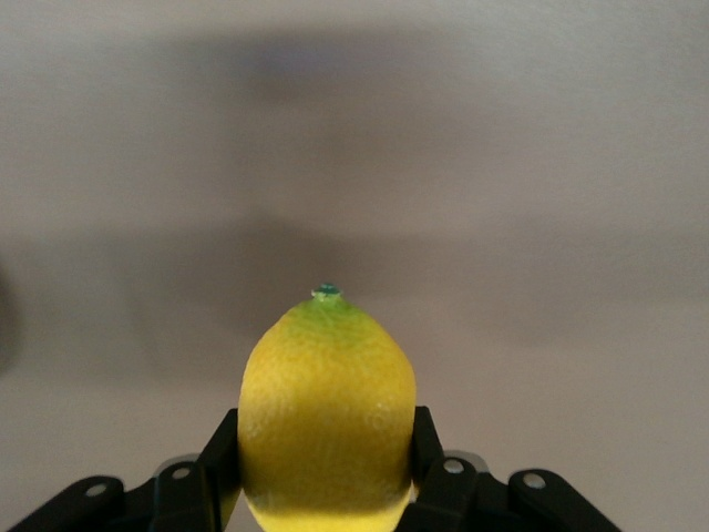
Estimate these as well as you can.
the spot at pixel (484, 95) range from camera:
205 millimetres
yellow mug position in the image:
not in this picture
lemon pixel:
(329, 415)
